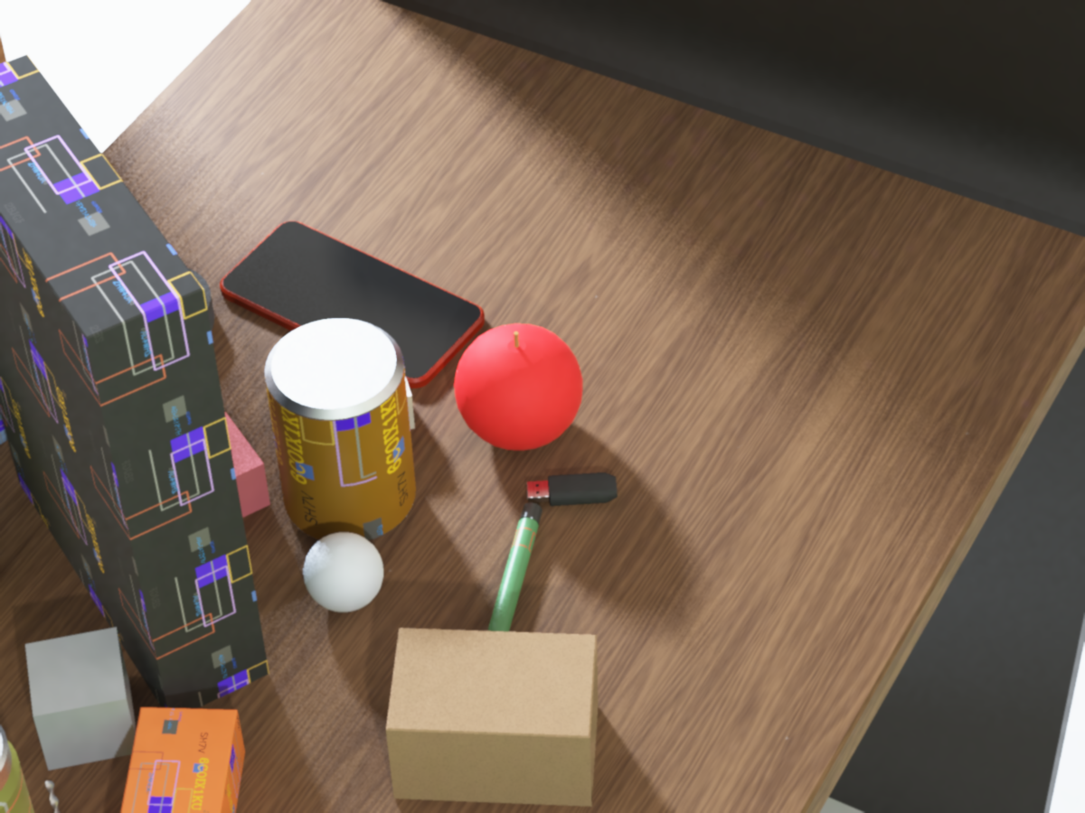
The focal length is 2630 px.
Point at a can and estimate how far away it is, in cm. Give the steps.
Location: (342, 428)
Edge pixels: (329, 319), (350, 532)
Apparent size = sqrt((350 - 329)**2 + (532 - 319)**2) = 214 px
Real size ~ 11.8 cm
Distance = focal length * real size / apparent size = 2630 * 11.8 / 214 = 145.0 cm
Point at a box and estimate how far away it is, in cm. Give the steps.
Location: (494, 716)
Edge pixels: (387, 712), (596, 720)
Apparent size = sqrt((596 - 387)**2 + (720 - 712)**2) = 209 px
Real size ~ 10.3 cm
Distance = focal length * real size / apparent size = 2630 * 10.3 / 209 = 129.6 cm
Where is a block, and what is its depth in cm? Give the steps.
Location: (80, 698)
Edge pixels: (69, 636), (92, 761)
Apparent size = sqrt((92 - 69)**2 + (761 - 636)**2) = 127 px
Real size ~ 6.5 cm
Distance = focal length * real size / apparent size = 2630 * 6.5 / 127 = 134.6 cm
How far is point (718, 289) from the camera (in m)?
1.577
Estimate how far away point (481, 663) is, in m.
1.316
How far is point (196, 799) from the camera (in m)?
1.292
